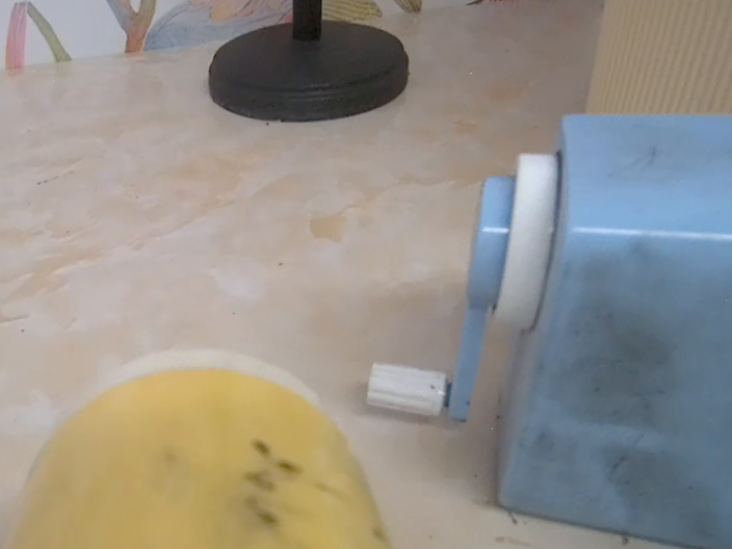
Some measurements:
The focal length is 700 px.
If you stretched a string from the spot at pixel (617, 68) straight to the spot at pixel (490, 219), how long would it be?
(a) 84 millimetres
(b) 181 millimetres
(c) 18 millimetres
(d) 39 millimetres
(b)
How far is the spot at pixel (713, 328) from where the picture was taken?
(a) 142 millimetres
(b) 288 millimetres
(a)
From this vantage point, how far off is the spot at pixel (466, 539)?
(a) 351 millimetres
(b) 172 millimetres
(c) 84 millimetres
(b)
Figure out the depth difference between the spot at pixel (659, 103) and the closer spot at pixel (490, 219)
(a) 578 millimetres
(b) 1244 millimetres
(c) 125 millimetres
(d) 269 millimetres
(c)
